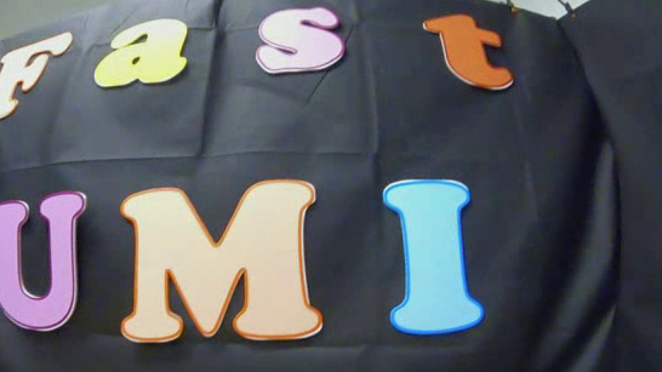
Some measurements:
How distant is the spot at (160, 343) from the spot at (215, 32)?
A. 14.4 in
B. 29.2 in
B. 29.2 in
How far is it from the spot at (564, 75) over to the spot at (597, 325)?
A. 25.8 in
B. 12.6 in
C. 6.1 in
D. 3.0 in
A. 25.8 in
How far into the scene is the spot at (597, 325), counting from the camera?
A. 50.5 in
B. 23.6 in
B. 23.6 in
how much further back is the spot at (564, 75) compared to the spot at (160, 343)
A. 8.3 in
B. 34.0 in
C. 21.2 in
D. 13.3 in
A. 8.3 in
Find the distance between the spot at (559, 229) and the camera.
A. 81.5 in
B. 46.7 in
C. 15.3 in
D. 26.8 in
D. 26.8 in
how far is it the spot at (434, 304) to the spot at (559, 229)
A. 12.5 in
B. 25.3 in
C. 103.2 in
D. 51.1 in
A. 12.5 in
